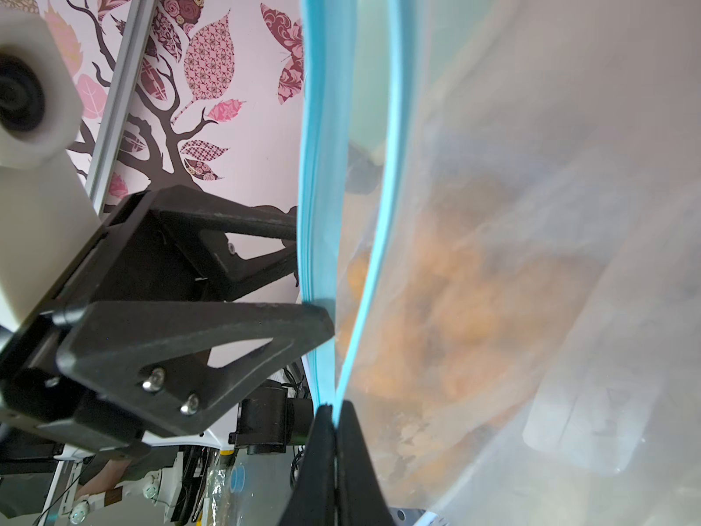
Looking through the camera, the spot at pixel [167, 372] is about 0.11 m away.
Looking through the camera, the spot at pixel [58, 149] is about 0.09 m away.
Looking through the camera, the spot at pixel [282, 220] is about 0.14 m away.
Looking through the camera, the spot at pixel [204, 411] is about 0.12 m away.
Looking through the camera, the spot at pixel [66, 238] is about 0.11 m away.
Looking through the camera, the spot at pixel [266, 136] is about 0.64 m away.
